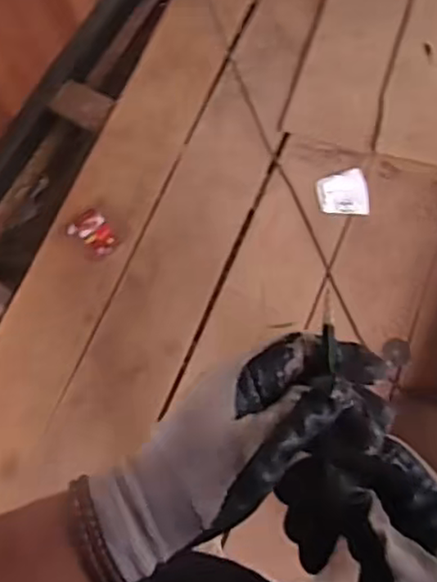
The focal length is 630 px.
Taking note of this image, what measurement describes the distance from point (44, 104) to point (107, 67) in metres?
0.199

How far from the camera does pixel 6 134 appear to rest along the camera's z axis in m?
1.389

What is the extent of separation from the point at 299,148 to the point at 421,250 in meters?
0.350

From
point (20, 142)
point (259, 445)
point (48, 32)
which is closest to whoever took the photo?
point (259, 445)

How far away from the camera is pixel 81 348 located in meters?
1.340

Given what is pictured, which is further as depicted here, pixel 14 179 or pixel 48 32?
pixel 14 179

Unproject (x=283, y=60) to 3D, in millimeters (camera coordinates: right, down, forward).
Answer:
(157, -553, 1447)

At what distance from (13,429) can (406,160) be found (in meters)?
1.000

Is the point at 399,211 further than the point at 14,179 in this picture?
No

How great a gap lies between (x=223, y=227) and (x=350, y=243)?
0.907ft

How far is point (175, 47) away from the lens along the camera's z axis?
1438 mm

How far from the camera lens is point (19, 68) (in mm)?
1289

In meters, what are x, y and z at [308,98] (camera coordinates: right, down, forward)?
(0.212, -0.454, 1.431)

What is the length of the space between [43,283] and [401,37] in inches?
39.73

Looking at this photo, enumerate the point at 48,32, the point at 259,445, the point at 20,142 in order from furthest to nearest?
the point at 20,142 → the point at 48,32 → the point at 259,445

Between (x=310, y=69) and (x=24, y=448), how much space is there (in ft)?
3.374

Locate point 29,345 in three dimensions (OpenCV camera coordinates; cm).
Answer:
(-38.5, 10.1, 135.2)

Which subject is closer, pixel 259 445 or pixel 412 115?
pixel 259 445

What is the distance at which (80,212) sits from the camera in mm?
1383

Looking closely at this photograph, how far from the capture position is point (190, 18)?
1426 millimetres

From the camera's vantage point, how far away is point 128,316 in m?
1.339

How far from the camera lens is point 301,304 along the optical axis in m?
1.340

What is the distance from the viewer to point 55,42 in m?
1.354
